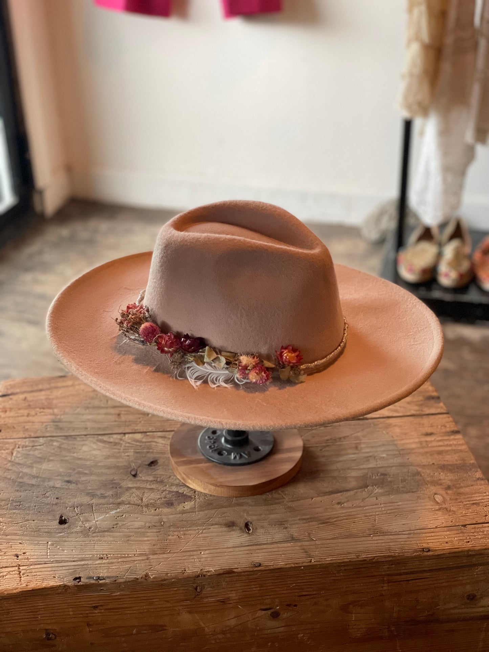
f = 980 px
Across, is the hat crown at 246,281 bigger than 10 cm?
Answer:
yes
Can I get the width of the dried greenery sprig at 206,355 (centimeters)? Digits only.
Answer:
4.0
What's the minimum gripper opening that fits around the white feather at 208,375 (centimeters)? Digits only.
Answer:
2.2
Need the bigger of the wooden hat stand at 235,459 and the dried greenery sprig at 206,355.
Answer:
dried greenery sprig
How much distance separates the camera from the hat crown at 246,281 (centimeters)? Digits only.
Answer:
94.0
